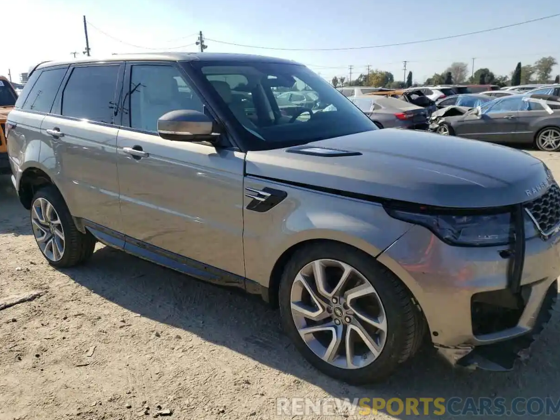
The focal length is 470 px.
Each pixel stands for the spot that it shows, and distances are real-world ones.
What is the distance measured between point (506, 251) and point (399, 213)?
20.8 inches

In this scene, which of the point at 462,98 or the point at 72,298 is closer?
the point at 72,298

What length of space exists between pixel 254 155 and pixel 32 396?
191 cm

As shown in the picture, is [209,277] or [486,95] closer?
[209,277]

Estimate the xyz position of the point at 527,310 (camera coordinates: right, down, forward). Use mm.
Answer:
(1253, 509, 2351)

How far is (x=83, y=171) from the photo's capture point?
12.9 feet

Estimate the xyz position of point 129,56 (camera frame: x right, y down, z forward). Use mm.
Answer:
(-1195, -1223, 3734)

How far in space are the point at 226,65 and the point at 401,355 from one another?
2291mm

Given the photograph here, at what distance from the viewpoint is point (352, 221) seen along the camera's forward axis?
238 centimetres

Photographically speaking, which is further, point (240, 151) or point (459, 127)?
point (459, 127)

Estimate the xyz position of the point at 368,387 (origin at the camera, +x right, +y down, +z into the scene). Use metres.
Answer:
(0.51, 1.01, 2.67)

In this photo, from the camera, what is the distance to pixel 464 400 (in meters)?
2.56

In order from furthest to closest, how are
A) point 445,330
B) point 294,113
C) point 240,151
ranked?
point 294,113, point 240,151, point 445,330

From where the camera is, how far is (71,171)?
4032mm

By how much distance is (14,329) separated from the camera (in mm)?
3483

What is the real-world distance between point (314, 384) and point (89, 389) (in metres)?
1.32

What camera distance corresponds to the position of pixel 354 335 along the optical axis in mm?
2614

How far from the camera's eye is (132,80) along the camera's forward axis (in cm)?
364

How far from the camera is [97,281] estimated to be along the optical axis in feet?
14.0

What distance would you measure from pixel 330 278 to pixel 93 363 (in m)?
1.64

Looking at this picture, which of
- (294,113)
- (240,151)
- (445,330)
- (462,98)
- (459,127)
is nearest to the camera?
(445,330)

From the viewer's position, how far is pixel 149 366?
2.95m

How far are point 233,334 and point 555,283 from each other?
2.08 metres
